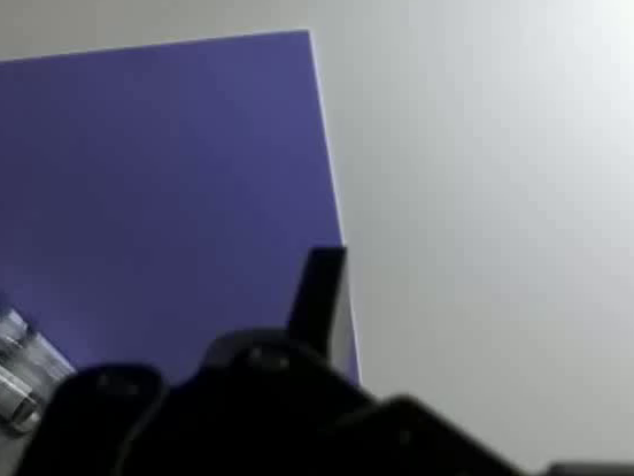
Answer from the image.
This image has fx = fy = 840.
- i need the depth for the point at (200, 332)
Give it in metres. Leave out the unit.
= 0.572
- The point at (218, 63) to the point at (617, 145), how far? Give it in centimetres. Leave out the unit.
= 25.4
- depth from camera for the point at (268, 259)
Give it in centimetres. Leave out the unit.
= 54.6
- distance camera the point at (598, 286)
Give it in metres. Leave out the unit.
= 0.579
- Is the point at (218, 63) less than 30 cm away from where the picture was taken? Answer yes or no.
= No
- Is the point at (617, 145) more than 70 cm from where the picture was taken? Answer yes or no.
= No
